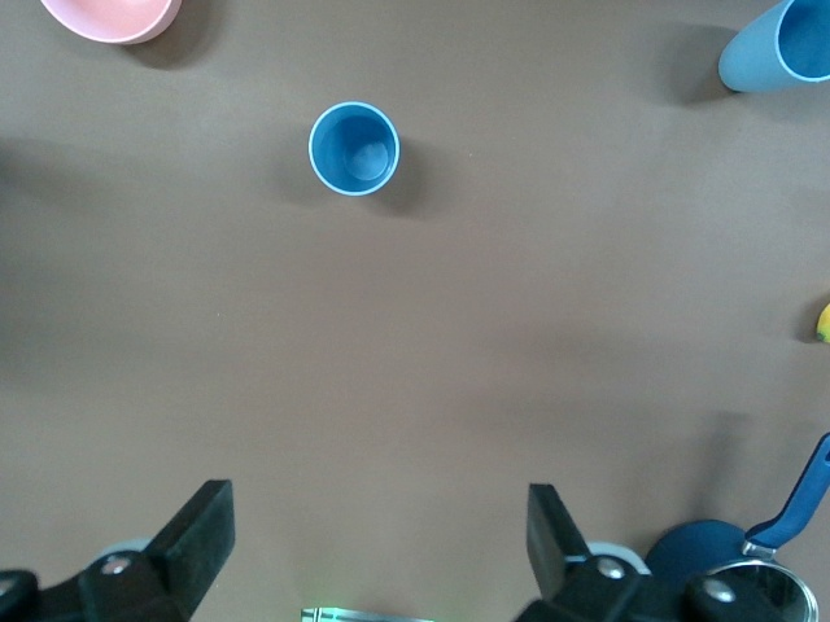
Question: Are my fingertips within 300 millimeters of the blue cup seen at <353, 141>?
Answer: No.

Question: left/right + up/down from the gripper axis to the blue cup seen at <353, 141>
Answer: Left 54 millimeters and up 197 millimeters.

